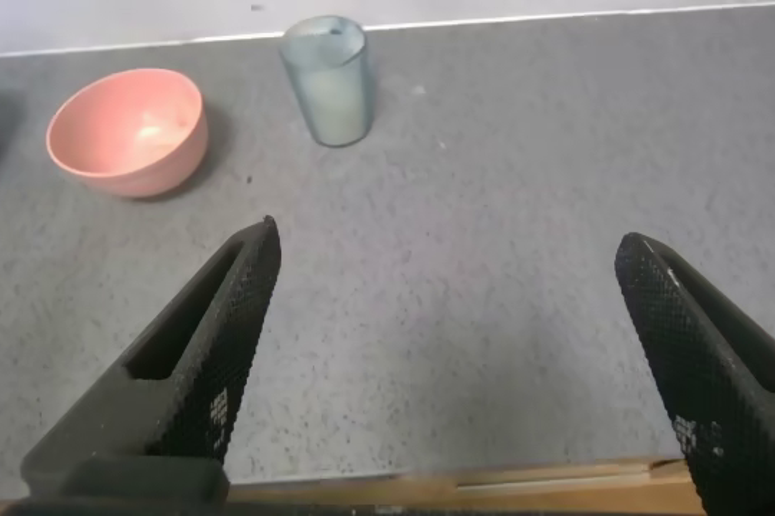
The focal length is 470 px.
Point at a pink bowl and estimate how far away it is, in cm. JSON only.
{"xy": [127, 138], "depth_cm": 50.2}
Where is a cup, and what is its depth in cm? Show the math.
Position in the image: (323, 43)
Edges: (296, 92), (368, 68)
Size in the image = √((368 - 296)² + (92 - 68)²) = 76 px
Physical size ≈ 7.5 cm
Distance from the camera = focal length · physical size / size in the image = 470 · 7.5 / 76 = 46.4 cm
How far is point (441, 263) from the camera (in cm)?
43.8
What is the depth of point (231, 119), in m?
0.548
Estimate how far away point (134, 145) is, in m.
0.508
